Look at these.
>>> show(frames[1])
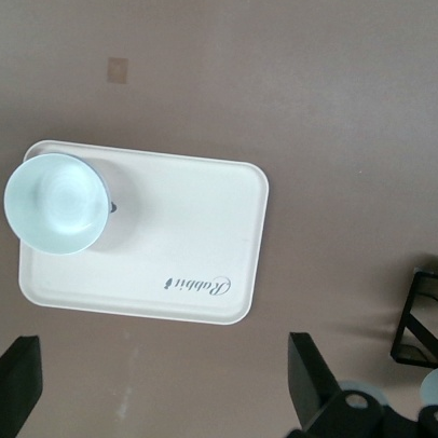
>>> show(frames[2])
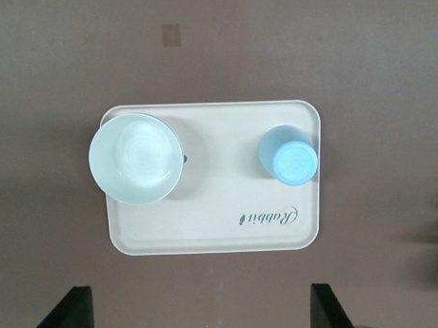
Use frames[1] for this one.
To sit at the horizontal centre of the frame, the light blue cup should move right.
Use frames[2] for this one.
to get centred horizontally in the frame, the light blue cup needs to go left.
